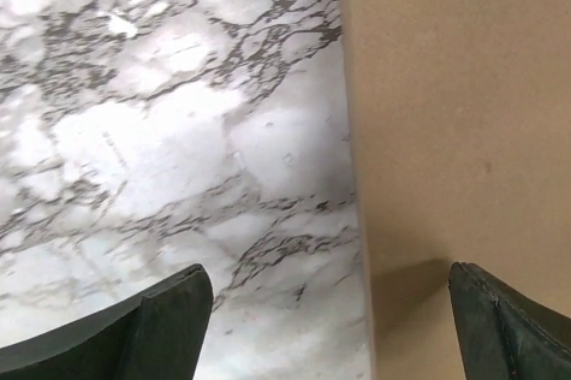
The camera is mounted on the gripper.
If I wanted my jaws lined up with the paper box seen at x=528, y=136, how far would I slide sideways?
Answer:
62 mm to the right, roughly.
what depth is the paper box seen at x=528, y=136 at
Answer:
Estimated at 147 mm.
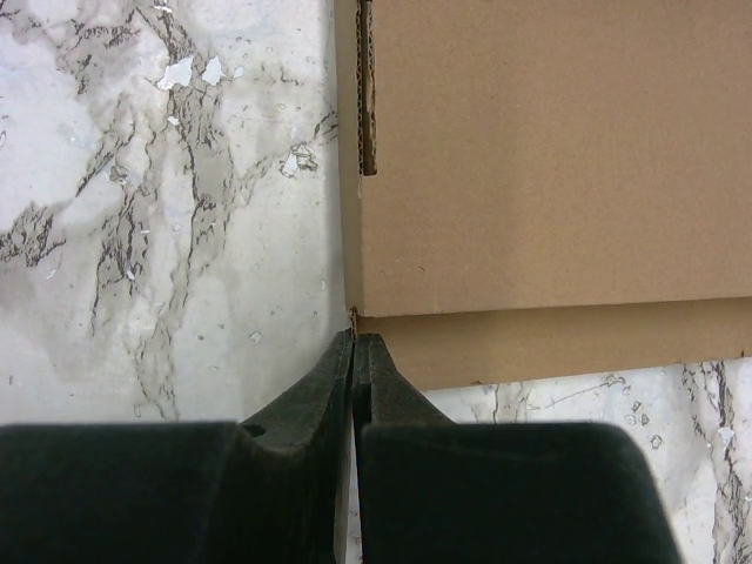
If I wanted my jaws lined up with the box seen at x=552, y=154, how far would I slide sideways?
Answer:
61 mm to the right, roughly.
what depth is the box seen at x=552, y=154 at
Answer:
Estimated at 142 mm.
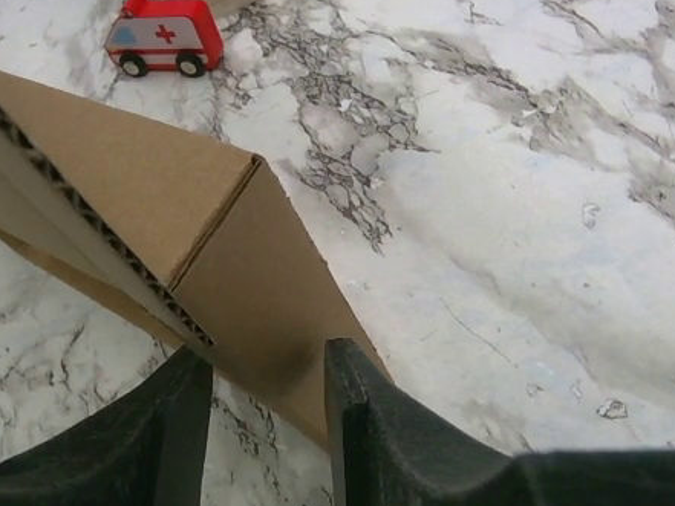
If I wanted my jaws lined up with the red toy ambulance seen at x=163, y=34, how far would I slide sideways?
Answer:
61 mm to the left, roughly.
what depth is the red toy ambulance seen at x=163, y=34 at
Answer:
Estimated at 326 mm.
